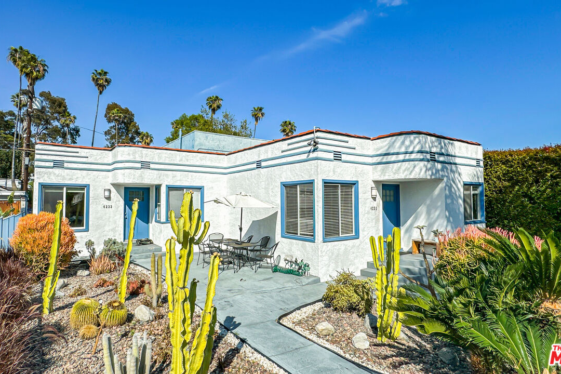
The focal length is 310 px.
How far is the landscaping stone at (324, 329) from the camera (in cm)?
566.8
